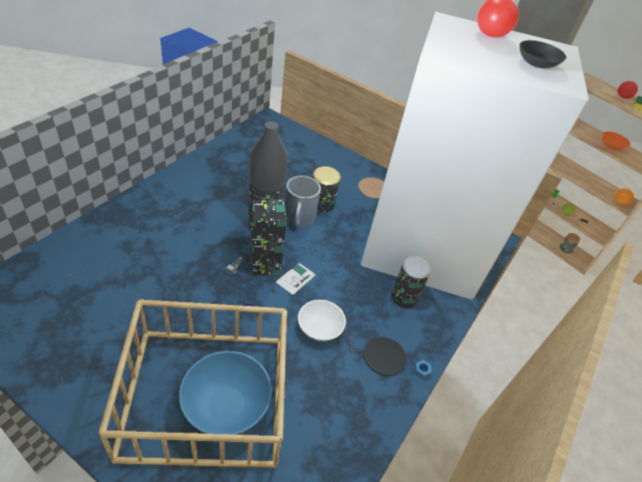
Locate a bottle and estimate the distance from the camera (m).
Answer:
(267, 169), 1.140 m

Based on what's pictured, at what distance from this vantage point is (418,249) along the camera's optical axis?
1180 mm

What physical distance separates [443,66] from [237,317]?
24.23 inches

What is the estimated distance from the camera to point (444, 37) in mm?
949

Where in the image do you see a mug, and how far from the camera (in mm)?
[301,206], 1286 mm

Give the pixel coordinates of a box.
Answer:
[267,237]

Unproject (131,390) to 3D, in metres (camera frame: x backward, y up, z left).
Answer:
(-0.954, -0.286, 0.362)

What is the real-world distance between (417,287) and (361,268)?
0.18m

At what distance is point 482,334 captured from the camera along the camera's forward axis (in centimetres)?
232.8

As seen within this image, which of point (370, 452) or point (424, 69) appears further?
point (370, 452)

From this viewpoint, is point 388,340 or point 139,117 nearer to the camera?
point 388,340

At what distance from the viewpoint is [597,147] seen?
7.782 feet

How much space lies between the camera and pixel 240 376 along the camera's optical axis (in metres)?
1.00

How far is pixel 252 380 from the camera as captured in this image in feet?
3.25

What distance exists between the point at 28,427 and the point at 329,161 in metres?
1.23

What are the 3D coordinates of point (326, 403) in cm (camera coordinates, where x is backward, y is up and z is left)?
(-100.1, -32.6, -1.1)

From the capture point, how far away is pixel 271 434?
0.94 metres

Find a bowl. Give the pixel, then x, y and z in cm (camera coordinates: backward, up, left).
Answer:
(225,393), at (-98.3, -30.0, 18.9)

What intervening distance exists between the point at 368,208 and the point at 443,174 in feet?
1.40

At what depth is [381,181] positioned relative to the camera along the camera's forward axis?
152.0 centimetres

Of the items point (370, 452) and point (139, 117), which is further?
point (139, 117)
